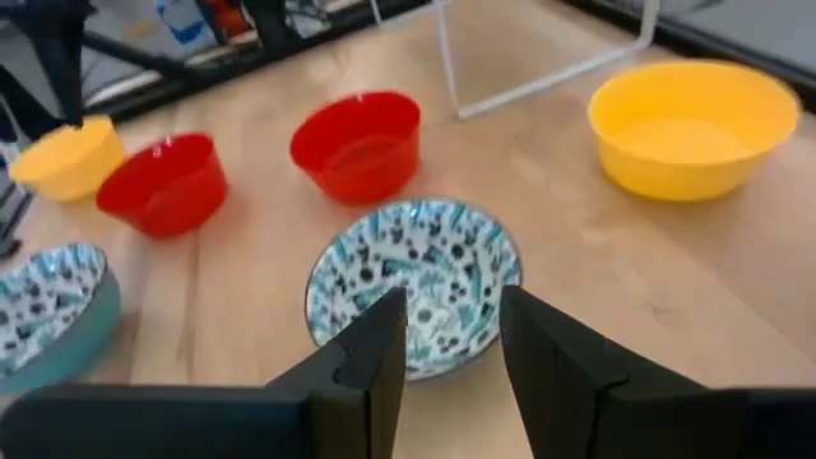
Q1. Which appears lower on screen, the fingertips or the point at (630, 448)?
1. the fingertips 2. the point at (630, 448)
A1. 2. the point at (630, 448)

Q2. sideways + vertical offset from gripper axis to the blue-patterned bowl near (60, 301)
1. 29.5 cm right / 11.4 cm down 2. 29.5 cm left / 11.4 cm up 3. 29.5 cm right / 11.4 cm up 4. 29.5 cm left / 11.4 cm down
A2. 4. 29.5 cm left / 11.4 cm down

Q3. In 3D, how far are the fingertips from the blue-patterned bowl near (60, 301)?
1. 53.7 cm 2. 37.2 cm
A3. 2. 37.2 cm

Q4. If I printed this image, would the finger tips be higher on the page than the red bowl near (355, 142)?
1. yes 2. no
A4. 2. no

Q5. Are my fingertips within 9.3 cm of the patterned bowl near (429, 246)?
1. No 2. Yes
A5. 1. No

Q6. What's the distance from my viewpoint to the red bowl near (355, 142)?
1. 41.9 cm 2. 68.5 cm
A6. 1. 41.9 cm

